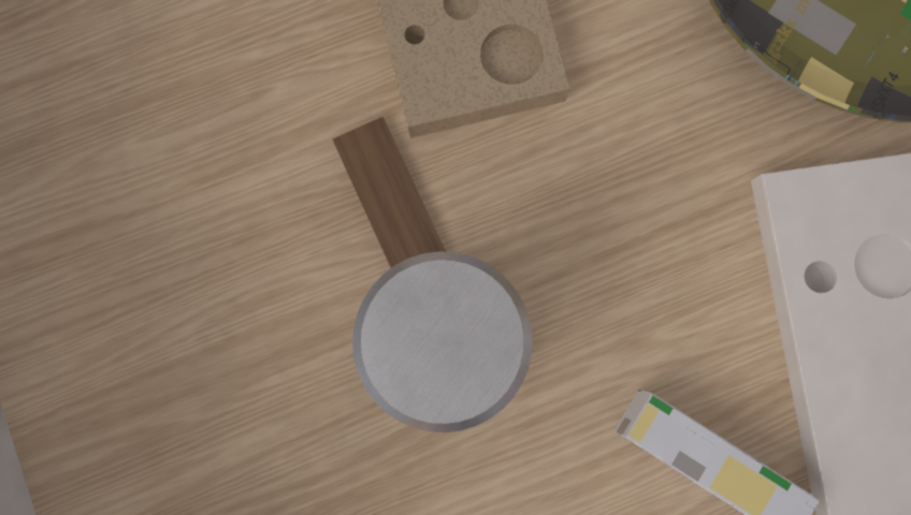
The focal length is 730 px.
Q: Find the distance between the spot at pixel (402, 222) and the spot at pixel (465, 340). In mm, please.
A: 127
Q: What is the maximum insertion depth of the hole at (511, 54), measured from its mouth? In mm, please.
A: 8
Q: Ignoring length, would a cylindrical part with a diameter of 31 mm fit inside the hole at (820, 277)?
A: no
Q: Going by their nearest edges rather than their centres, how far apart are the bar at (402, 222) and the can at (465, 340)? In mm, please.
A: 8
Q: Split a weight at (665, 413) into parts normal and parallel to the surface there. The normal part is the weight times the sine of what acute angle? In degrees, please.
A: 90
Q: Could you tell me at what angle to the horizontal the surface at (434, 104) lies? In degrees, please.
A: 0
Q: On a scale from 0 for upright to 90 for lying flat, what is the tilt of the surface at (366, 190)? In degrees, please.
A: 90
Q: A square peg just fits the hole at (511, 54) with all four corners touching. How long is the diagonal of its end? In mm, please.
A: 35
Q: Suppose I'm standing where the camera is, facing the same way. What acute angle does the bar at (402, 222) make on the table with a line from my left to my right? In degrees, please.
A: 65
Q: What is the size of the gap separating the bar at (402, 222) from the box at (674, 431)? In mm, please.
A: 129
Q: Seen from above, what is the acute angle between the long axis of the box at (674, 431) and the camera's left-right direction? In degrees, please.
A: 33
